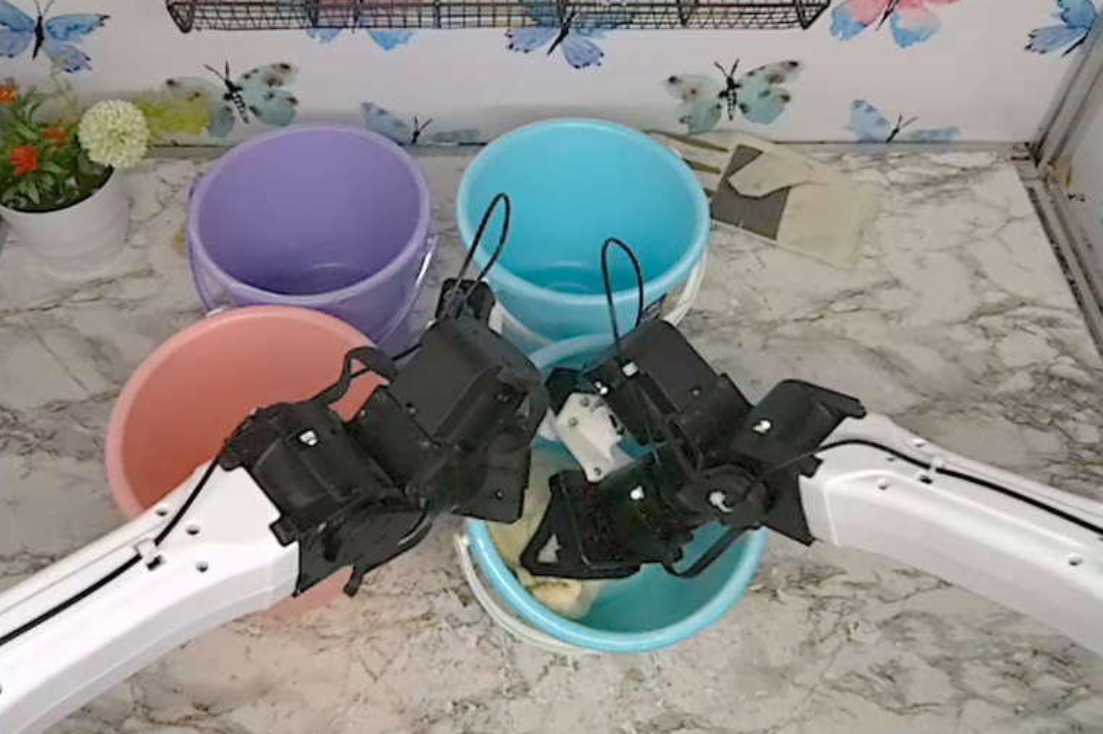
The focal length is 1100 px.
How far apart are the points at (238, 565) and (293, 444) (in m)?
0.069
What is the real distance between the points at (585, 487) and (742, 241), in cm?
50.0
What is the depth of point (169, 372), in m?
0.839
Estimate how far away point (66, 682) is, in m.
0.451
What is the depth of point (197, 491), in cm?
50.7
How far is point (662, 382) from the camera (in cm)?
65.6
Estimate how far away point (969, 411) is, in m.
1.027
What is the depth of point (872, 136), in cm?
127.4
